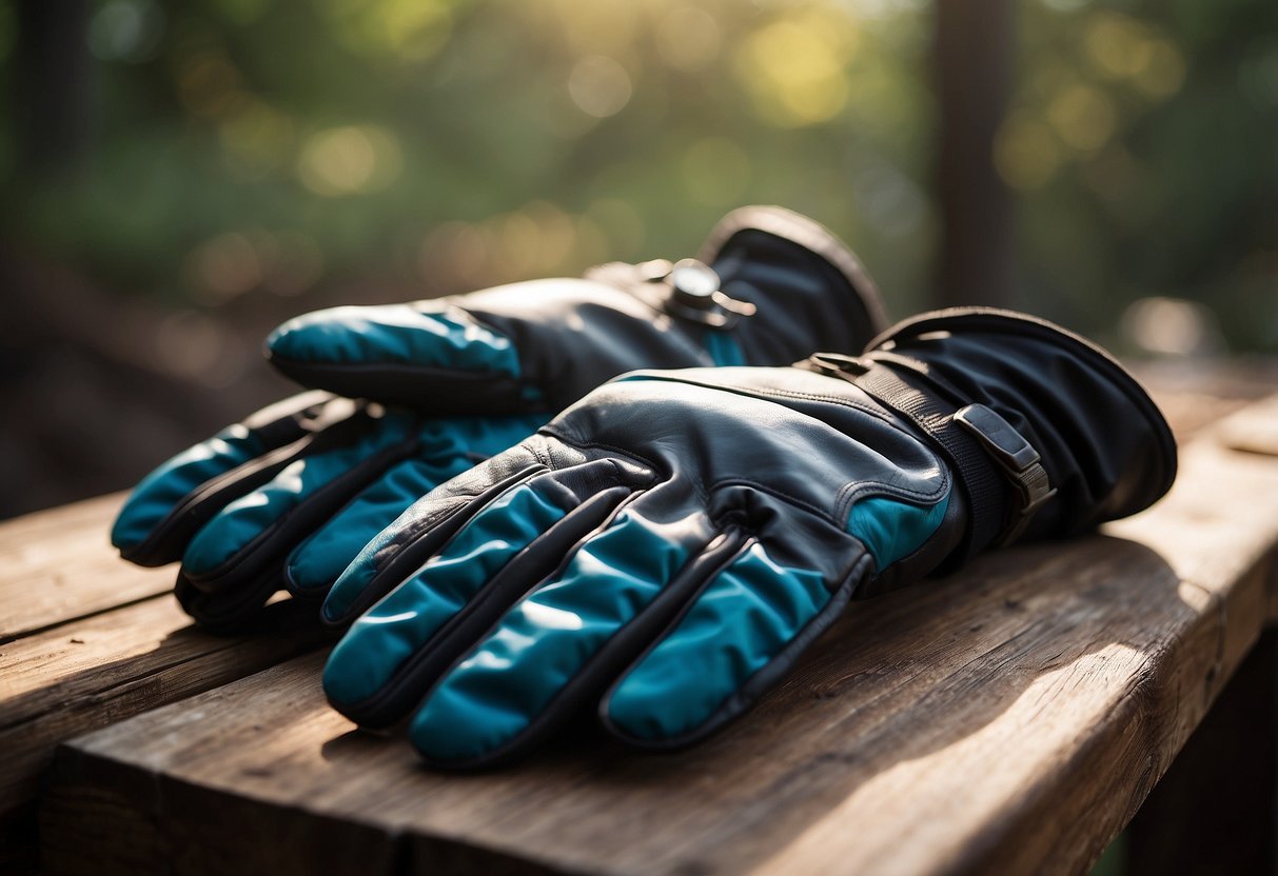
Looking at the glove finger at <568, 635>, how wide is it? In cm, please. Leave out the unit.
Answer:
3.0
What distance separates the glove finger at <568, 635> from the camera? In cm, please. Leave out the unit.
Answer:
43.6
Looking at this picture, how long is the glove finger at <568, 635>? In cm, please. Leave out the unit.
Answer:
9.6
